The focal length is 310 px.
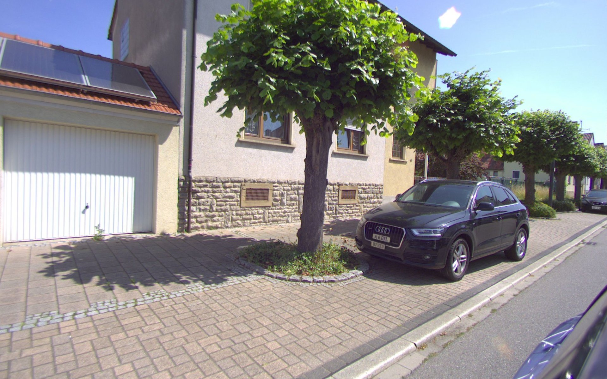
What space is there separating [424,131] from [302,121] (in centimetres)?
455

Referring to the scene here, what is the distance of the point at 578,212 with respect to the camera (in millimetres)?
17556

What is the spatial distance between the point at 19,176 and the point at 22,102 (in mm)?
1262

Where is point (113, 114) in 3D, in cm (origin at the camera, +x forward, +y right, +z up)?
(631, -374, 138)

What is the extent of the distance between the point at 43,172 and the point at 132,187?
4.99ft

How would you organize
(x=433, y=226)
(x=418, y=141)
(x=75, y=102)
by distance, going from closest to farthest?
(x=433, y=226) < (x=75, y=102) < (x=418, y=141)

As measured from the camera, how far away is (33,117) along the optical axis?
217 inches

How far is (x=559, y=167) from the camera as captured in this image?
56.8 ft

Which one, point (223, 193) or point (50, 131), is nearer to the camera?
point (50, 131)

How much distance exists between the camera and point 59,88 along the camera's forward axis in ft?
19.0

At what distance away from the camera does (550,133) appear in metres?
13.7

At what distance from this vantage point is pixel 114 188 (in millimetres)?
6611

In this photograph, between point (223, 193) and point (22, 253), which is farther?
point (223, 193)

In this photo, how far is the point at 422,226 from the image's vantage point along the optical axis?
4.79 m

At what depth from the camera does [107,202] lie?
654 centimetres

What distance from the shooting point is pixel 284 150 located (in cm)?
915

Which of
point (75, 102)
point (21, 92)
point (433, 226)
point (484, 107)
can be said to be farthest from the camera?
point (484, 107)

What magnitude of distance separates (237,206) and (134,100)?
3342 mm

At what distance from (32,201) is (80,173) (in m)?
0.89

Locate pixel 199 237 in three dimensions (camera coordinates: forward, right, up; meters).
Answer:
(6.78, -2.17, -1.08)

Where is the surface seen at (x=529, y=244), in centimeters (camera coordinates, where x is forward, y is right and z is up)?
(803, 587, -145)

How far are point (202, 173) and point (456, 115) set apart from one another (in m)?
6.78

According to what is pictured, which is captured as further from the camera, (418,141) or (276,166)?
(418,141)
